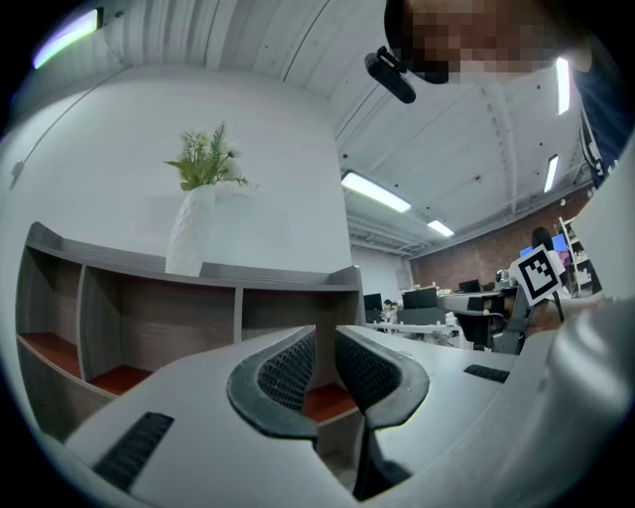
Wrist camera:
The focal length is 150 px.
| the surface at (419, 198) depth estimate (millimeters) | 2453 |
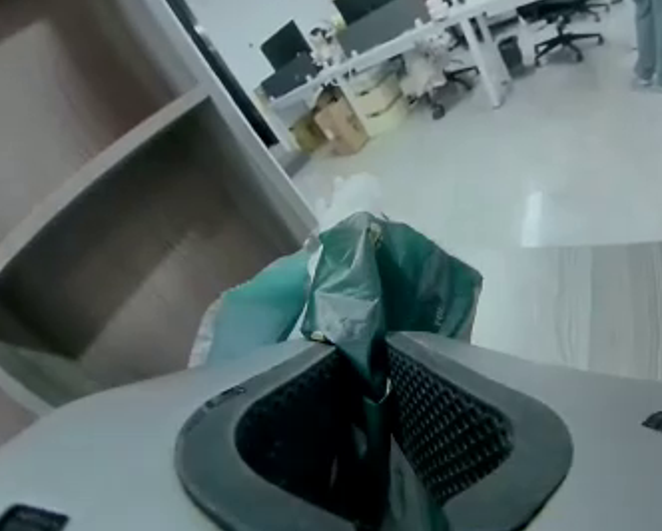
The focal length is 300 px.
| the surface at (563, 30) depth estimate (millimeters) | 1645 |
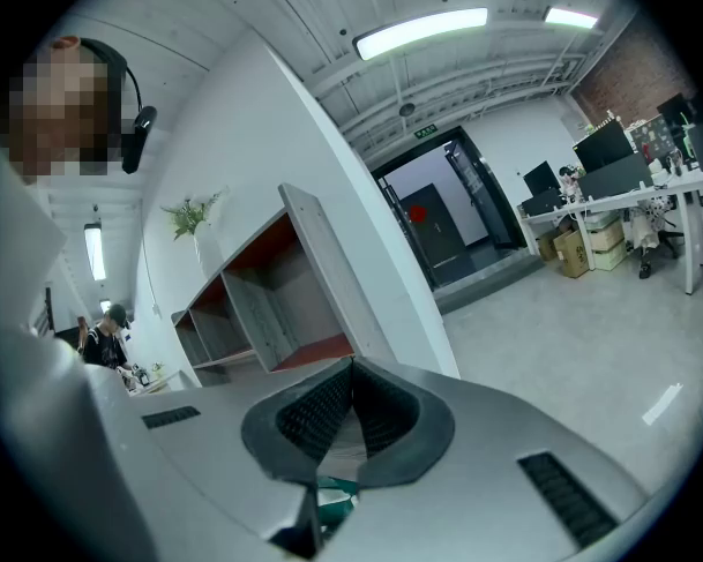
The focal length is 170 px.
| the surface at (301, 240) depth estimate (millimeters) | 274 |
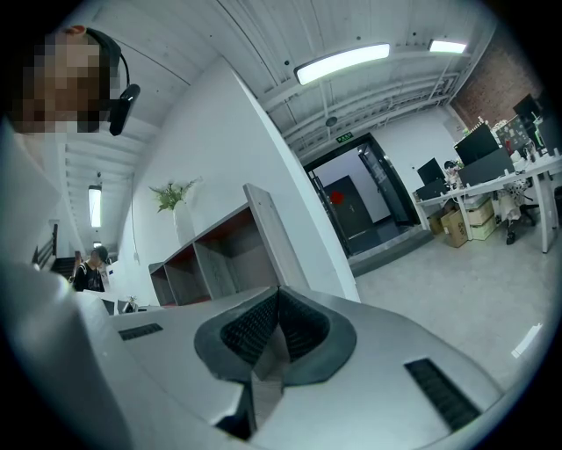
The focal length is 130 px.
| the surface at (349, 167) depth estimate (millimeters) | 3476 |
